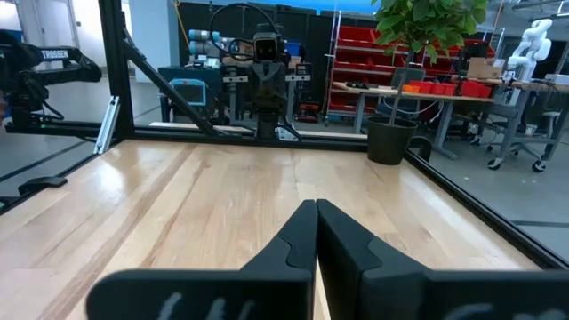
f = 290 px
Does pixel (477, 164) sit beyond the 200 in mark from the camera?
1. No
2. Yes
1. No

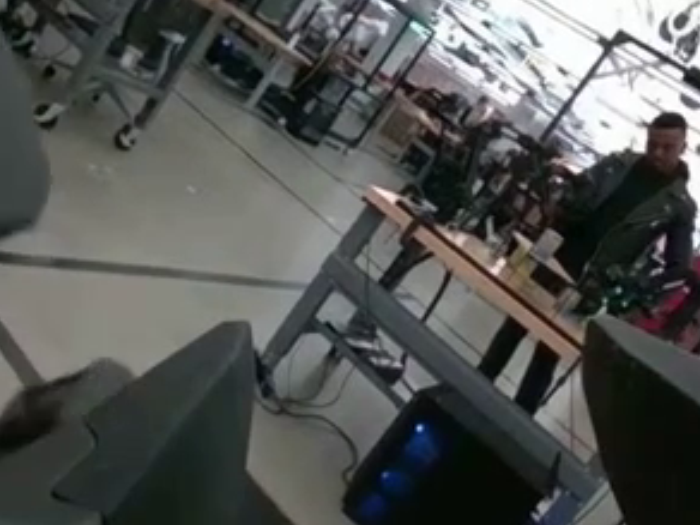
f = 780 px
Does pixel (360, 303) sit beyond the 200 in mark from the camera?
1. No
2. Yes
1. No

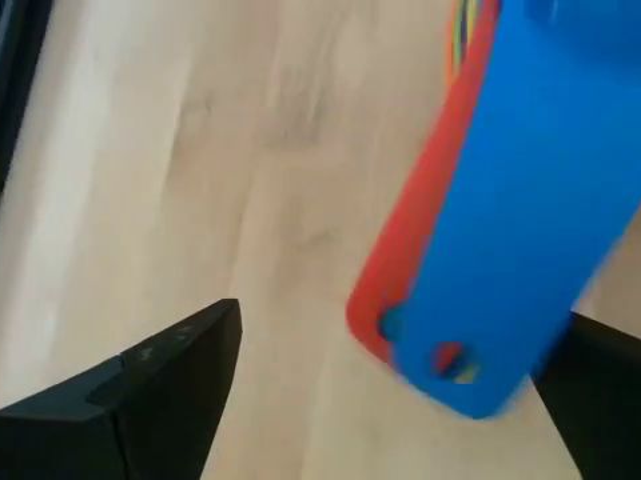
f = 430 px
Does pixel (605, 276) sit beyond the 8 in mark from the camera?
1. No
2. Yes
1. No

